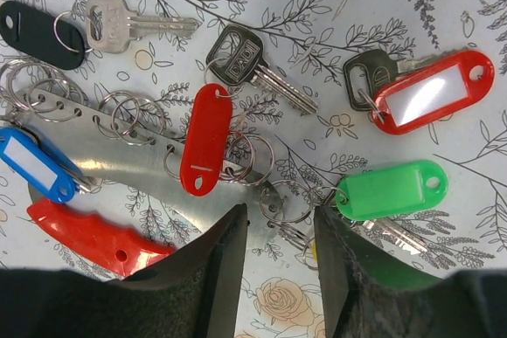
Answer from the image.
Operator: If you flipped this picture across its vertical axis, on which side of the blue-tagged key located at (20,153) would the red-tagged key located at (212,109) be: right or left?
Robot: left
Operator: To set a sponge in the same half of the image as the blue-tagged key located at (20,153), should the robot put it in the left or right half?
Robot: left
